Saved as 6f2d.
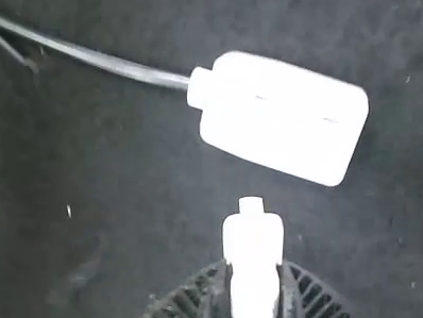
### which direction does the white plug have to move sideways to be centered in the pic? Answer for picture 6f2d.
left

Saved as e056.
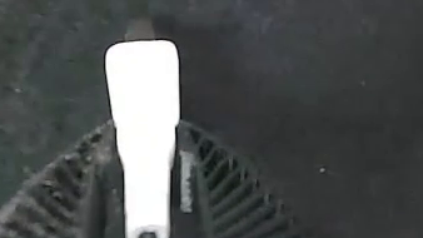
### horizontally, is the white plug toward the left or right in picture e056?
left

